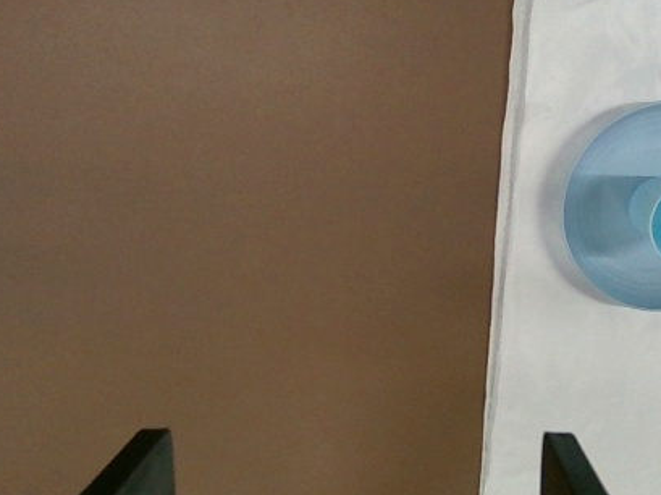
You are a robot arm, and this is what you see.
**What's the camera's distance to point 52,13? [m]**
Maybe 0.594 meters.

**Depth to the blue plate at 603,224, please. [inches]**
22.5 inches or so.

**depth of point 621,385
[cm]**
Around 60.8 centimeters.

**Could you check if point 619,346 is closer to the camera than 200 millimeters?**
No

